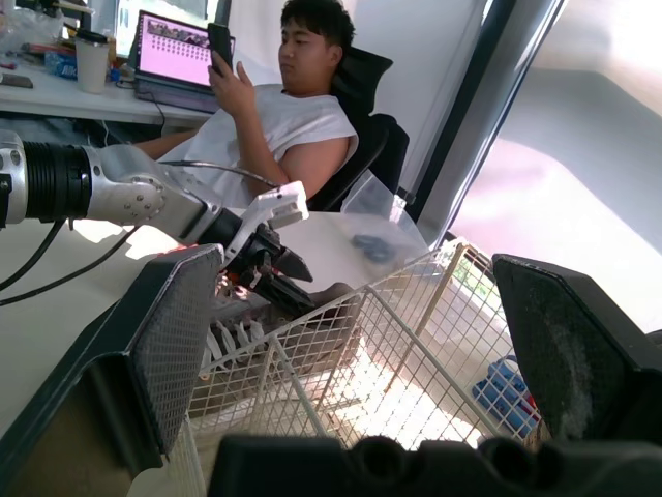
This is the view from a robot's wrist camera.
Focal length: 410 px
What is the depth value of the spot at <23, 174> (m)? 0.284 m
Between the spot at <364, 233> and the spot at <470, 55>, how far is it (m)? 0.576 m
What's the depth to the spot at <330, 95> (m)? 1.043 m
Depth of the spot at <324, 156> from the viewer (m)? 0.980 m
Camera-to-spot at <467, 94> range (m)? 1.023 m
